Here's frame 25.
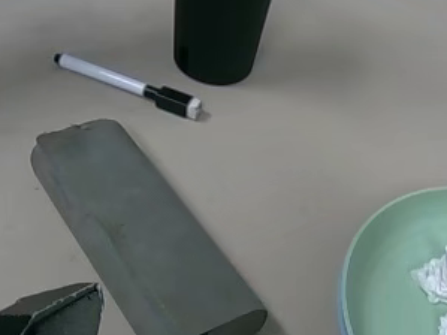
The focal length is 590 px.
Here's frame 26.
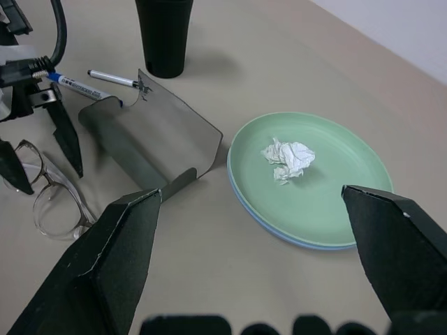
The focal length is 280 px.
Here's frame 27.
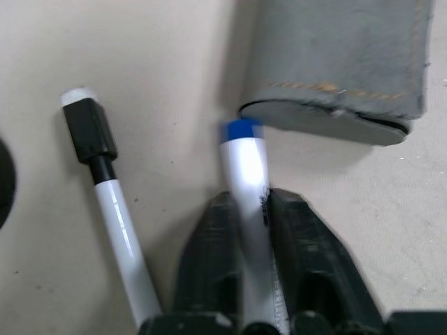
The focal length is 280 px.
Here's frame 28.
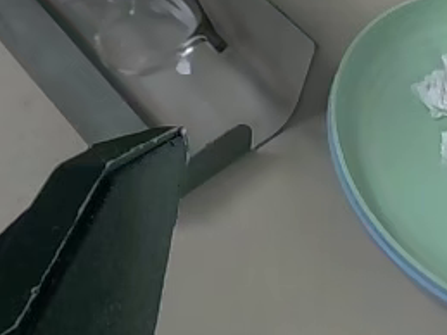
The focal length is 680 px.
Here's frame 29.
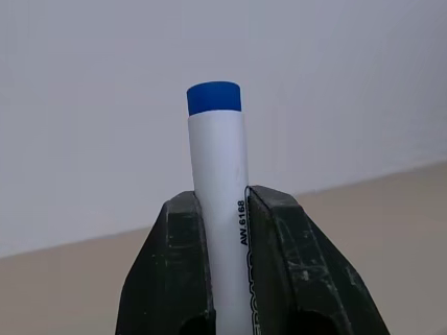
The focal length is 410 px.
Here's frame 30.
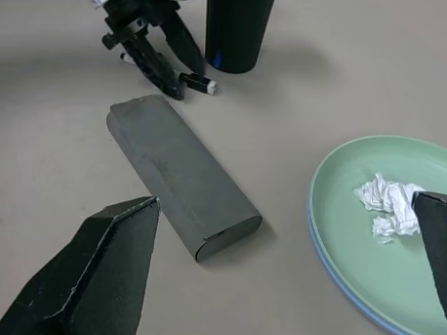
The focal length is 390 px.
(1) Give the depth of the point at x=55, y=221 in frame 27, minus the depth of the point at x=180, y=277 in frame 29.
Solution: 4.7 cm
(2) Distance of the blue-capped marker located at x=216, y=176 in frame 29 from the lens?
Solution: approx. 9.4 cm
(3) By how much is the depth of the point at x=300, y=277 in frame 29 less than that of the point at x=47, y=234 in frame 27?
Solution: 4.6 cm
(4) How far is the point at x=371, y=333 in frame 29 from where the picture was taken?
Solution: approx. 6.2 cm
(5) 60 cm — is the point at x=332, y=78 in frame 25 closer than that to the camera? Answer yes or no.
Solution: yes
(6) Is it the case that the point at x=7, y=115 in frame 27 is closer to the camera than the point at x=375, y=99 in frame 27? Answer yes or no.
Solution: no
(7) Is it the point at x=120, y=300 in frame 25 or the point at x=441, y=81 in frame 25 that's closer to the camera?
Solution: the point at x=120, y=300 in frame 25
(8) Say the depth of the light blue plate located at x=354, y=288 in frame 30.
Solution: approx. 26.6 cm
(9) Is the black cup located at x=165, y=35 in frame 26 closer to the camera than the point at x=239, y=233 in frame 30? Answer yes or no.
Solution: no
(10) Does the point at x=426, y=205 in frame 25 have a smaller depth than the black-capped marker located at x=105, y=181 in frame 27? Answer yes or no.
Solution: no
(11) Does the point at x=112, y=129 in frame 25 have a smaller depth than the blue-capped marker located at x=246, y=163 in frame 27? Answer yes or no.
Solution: no
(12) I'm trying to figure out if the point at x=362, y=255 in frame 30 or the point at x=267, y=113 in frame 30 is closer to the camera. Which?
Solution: the point at x=362, y=255 in frame 30
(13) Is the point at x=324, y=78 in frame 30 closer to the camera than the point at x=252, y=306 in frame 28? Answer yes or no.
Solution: no
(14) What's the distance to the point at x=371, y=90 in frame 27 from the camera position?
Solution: approx. 8.6 cm
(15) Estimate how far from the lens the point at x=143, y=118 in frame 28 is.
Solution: approx. 29.8 cm
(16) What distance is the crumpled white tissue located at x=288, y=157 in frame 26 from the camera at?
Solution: approx. 31.3 cm
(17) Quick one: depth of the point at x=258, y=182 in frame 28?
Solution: approx. 31.0 cm
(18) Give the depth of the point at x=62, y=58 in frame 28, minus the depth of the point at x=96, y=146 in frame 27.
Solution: 20.5 cm
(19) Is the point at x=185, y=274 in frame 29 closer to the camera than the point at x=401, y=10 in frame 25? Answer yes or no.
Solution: yes
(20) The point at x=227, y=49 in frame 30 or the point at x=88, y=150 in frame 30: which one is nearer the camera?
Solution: the point at x=88, y=150 in frame 30
